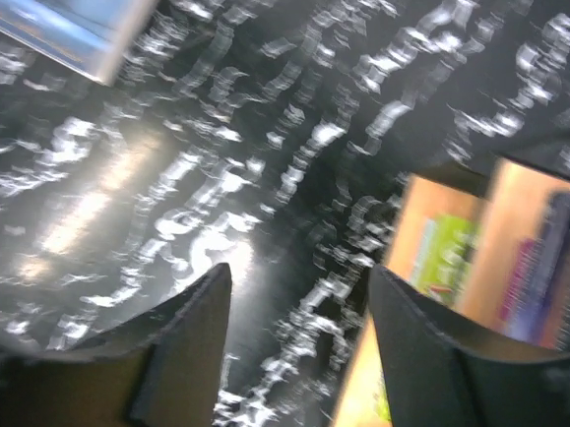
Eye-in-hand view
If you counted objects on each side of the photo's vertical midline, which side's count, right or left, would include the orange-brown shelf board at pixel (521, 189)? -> right
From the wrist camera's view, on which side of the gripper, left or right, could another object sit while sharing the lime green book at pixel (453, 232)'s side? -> right
